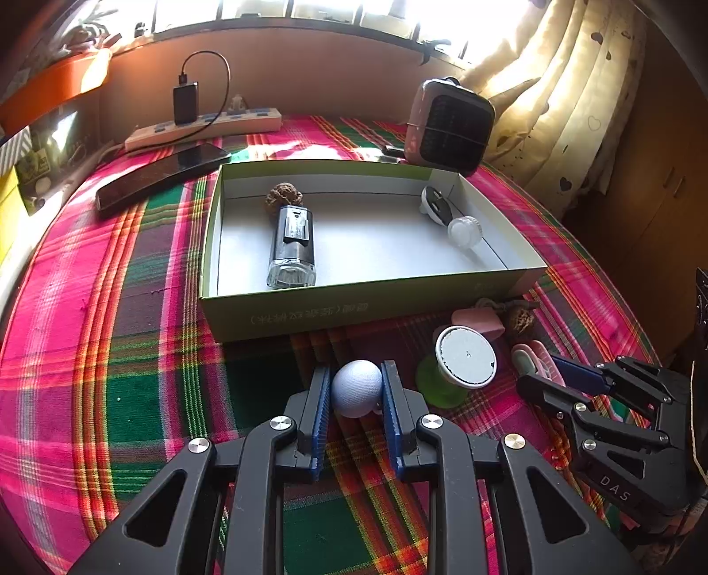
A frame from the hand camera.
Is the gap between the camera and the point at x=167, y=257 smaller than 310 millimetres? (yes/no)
yes
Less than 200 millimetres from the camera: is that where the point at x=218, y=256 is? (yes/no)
yes
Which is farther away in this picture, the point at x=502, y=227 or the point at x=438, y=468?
the point at x=502, y=227
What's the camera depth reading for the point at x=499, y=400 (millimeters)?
140 millimetres
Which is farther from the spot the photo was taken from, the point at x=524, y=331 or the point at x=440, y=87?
the point at x=440, y=87
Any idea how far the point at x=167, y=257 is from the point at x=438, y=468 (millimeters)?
198 millimetres
